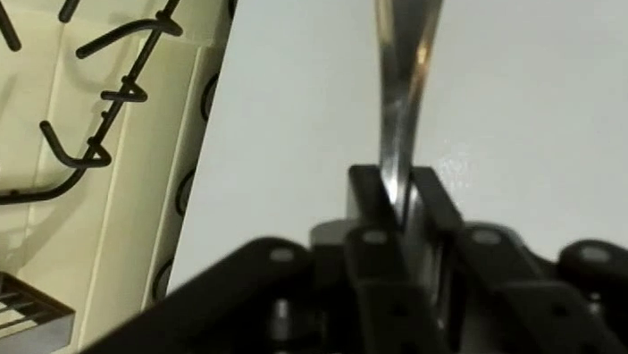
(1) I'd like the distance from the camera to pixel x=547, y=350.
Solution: Depth: 0.092 m.
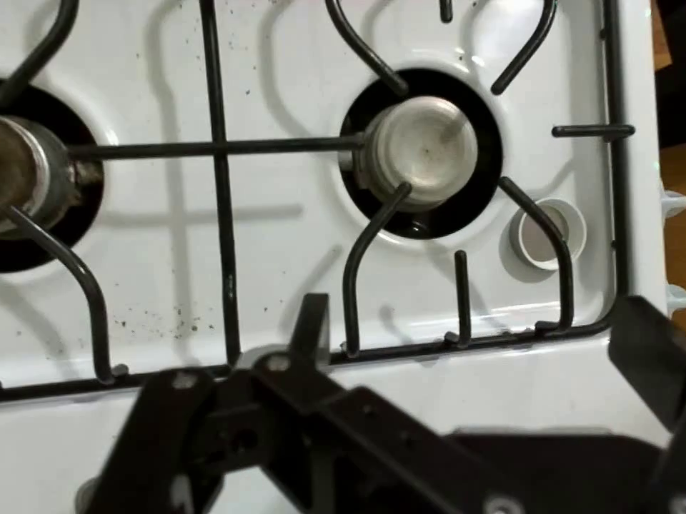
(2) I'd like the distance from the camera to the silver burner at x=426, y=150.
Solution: Depth: 0.298 m.
